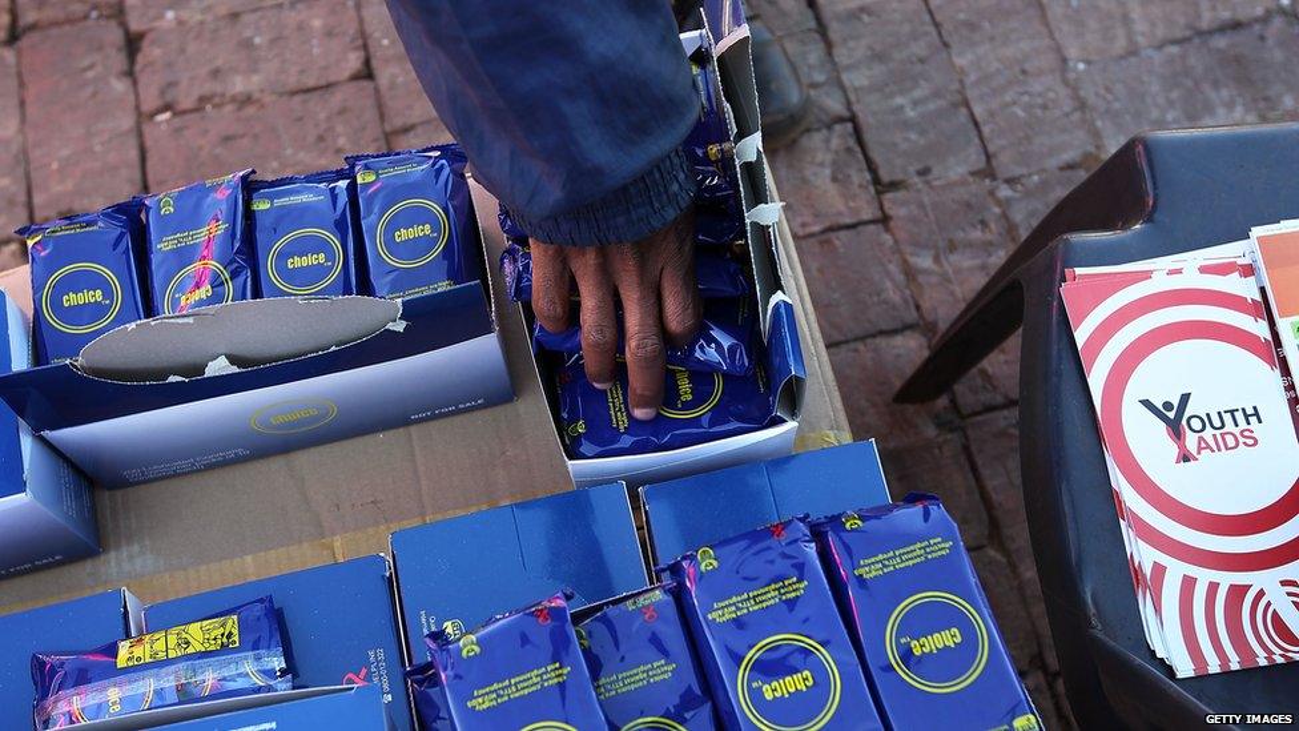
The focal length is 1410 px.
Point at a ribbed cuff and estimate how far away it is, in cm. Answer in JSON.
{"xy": [622, 209], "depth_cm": 66.9}
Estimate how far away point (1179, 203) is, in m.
0.74
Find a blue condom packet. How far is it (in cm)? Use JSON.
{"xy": [165, 669], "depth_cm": 69.4}
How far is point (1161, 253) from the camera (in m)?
0.74
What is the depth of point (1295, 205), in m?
0.74
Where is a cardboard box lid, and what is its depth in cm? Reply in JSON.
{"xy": [517, 561], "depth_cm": 73.4}
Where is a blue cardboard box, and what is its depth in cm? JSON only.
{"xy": [322, 625], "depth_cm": 73.0}
